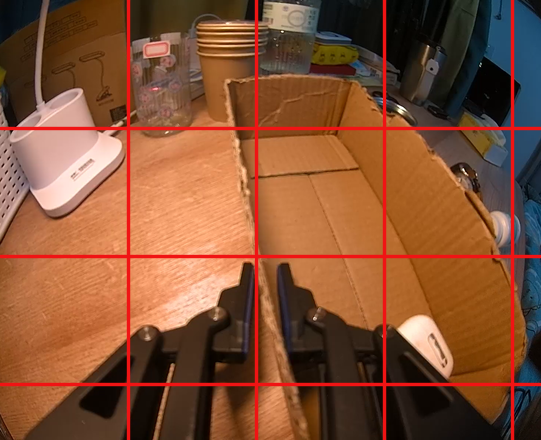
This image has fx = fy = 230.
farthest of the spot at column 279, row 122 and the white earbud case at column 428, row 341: the spot at column 279, row 122
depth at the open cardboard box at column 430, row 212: 12.6 cm
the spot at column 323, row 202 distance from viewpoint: 17.2 cm
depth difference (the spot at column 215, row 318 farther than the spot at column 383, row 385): 2.5 cm
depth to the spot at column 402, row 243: 15.5 cm
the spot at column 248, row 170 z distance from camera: 18.4 cm
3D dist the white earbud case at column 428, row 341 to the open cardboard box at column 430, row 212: 8.3 cm
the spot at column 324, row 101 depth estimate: 19.4 cm
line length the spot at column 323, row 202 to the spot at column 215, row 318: 12.4 cm
